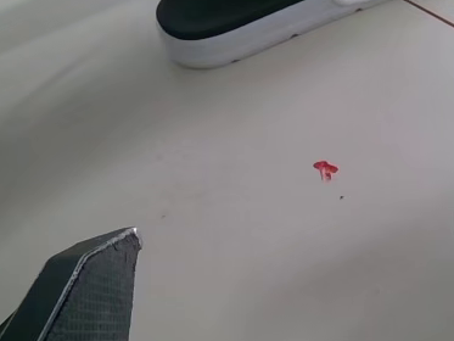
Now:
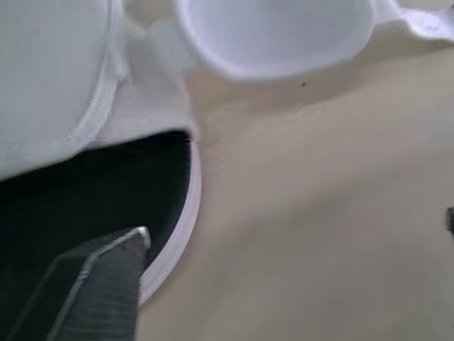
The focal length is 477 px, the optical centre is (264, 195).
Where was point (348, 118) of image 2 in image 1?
[396, 227]
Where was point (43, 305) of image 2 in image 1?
on the gripper
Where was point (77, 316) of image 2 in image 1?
on the gripper
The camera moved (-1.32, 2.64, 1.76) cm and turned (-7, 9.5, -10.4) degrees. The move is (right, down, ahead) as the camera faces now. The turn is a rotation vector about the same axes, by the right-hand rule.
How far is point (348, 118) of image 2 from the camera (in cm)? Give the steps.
In image 1: (396, 227)
Lens distortion: small
Corrected for the turn = (396, 227) rotated by (7, -9.5, 10.4) degrees = (312, 184)
Shift in y = 184 - 118 = 66 px
Pixels from centre = 184 - 195 = -11 px
Depth = (focal length * move down - pixels from centre * move ahead) / shift = (477 * 2.64 - (-11) * 1.76) / 66 = (1259.28 - (-19.36)) / 66 = 1278.64 / 66 = 19.4 cm
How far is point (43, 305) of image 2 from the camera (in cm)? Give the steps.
In image 1: it moves with the camera, so can't triangulate
Depth by eye ~ 6.6 cm
